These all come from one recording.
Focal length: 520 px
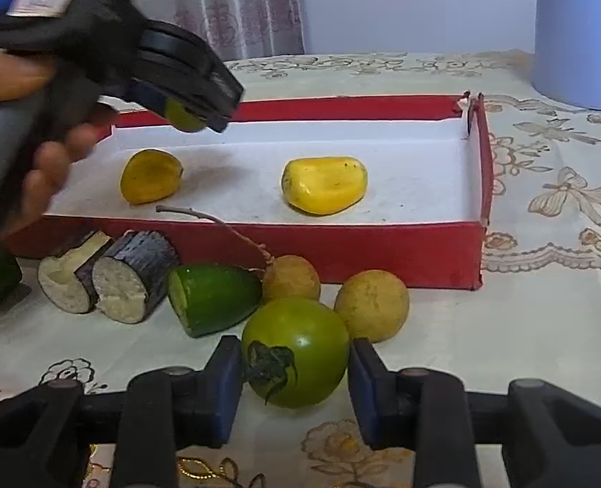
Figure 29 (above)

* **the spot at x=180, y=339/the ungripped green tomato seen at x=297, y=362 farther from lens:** the spot at x=180, y=339
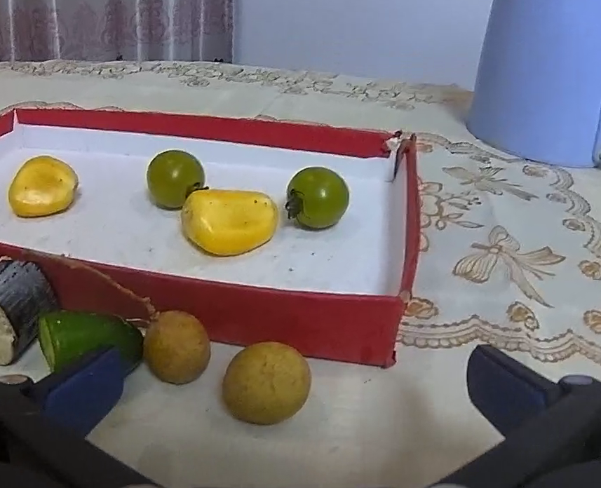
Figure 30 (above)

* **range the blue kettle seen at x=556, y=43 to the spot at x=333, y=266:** 30.8 cm
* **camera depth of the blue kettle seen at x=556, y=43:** 39.7 cm
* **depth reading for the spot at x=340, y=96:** 57.0 cm
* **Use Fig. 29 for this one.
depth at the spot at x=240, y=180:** 35.8 cm
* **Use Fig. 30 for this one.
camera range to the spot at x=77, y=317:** 17.7 cm
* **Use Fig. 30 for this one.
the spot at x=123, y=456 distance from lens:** 16.0 cm
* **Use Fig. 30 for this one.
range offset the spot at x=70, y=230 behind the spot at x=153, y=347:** 9.7 cm
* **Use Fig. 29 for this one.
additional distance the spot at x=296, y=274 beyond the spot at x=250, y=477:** 6.9 cm
